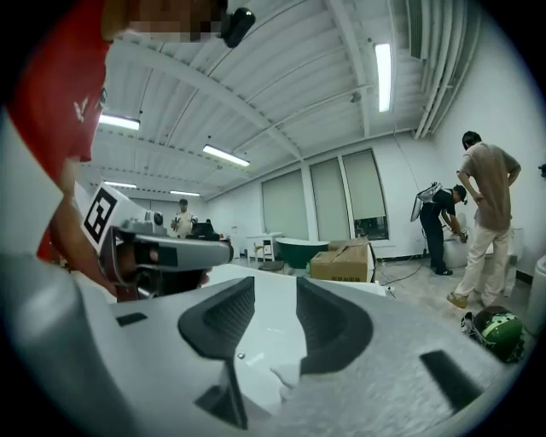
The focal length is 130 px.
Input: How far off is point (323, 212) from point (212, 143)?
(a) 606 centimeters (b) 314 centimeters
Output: (b)
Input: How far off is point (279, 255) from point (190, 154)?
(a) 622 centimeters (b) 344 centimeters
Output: (b)
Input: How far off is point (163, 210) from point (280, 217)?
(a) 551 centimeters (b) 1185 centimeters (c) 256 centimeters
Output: (a)
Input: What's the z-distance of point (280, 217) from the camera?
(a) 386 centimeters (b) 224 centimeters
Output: (a)
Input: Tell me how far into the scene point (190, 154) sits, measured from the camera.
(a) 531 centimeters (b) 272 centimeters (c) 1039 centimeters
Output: (b)
